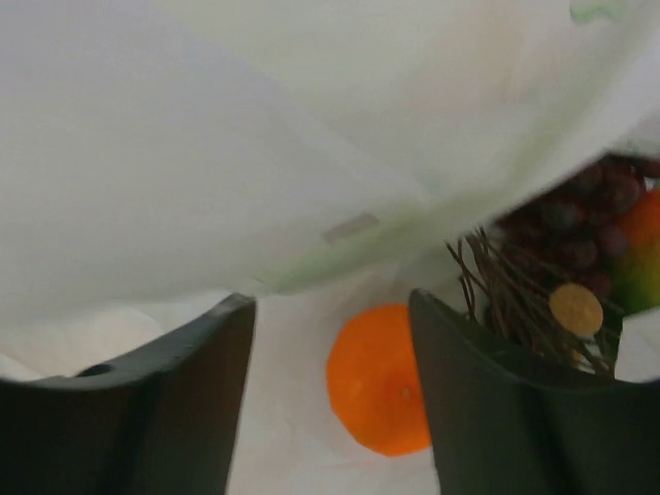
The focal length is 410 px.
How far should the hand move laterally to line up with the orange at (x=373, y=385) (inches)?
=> 1 in right.
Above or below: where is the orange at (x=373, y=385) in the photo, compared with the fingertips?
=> Below.
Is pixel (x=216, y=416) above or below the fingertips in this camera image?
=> Below.
